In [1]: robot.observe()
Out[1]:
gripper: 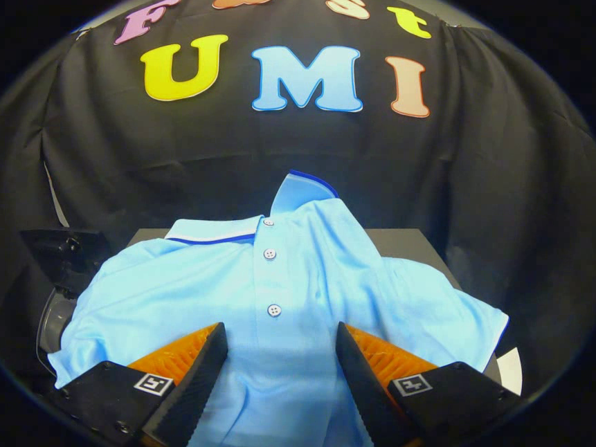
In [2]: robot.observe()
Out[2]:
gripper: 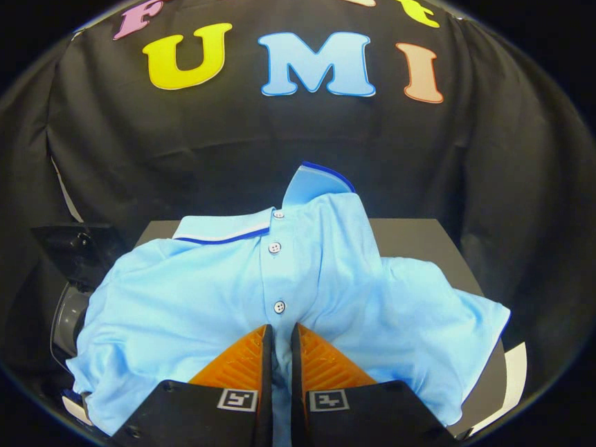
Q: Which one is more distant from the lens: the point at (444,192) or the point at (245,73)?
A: The point at (444,192).
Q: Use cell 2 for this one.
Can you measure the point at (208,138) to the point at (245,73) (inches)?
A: About 11.5 inches.
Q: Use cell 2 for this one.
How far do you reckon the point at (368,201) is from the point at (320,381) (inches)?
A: About 32.6 inches.
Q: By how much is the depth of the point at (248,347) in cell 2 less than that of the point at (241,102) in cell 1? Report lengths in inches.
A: 20.6 inches.
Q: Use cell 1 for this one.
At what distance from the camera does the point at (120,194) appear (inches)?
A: About 26.6 inches.
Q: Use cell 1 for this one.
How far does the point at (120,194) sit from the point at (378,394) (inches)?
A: About 38.1 inches.
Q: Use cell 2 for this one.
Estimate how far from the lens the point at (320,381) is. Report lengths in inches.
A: About 3.0 inches.
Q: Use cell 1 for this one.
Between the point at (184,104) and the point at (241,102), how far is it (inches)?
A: About 8.0 inches.
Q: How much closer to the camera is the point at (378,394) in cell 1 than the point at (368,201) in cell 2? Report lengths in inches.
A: 30.8 inches.
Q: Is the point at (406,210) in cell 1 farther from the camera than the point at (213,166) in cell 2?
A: Yes.
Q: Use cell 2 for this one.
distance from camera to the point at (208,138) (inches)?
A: About 26.9 inches.
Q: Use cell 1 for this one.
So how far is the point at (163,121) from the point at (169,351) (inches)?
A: About 32.4 inches.
